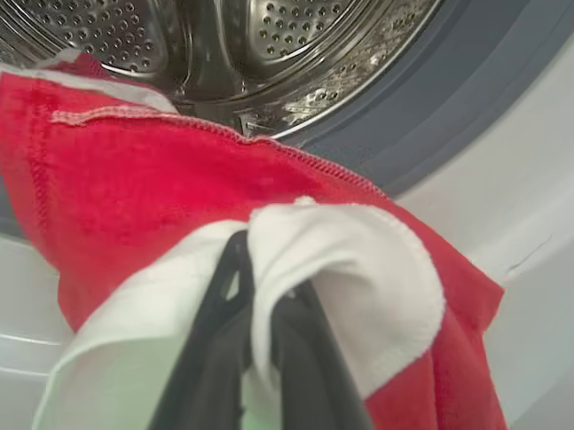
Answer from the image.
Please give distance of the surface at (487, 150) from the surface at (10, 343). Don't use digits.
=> Twenty-five centimetres.
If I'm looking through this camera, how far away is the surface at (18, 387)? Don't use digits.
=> Twenty-three centimetres.
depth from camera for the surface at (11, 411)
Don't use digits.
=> Twenty-five centimetres.
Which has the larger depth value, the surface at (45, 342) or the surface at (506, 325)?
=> The surface at (506, 325).
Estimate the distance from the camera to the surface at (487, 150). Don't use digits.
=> Nineteen centimetres.
